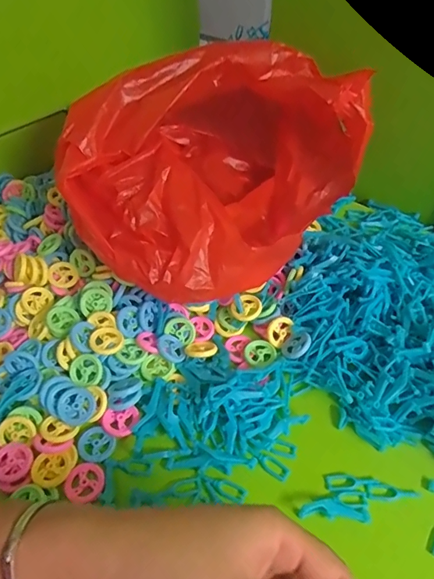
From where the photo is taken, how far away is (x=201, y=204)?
0.36m

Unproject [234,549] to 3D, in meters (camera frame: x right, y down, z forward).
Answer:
(0.009, 0.127, 0.217)

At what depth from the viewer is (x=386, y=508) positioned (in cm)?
32.4

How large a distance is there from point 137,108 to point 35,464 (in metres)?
0.33

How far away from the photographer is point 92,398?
1.210 ft

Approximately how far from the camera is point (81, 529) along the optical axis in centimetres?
22.8

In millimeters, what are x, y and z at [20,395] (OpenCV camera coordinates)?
(-162, 87, 365)

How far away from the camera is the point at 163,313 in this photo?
42.8cm

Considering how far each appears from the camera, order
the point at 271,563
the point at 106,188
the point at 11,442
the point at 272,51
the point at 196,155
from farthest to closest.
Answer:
the point at 196,155
the point at 272,51
the point at 106,188
the point at 11,442
the point at 271,563

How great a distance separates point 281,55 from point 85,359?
34.8 cm

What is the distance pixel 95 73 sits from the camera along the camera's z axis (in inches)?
21.50

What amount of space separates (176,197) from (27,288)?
0.613ft

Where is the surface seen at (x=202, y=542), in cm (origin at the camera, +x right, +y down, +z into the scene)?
(-0.7, 12.4, 21.8)

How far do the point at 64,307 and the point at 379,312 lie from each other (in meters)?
0.30

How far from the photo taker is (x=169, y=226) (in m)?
0.37

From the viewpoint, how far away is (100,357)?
0.39 meters

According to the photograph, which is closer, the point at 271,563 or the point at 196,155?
the point at 271,563

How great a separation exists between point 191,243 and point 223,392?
12.5cm

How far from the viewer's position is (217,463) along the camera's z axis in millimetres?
341

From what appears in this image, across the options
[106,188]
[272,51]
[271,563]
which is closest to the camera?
[271,563]

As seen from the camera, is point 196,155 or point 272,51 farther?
point 196,155

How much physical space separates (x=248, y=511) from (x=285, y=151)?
376mm

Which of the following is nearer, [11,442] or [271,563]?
[271,563]
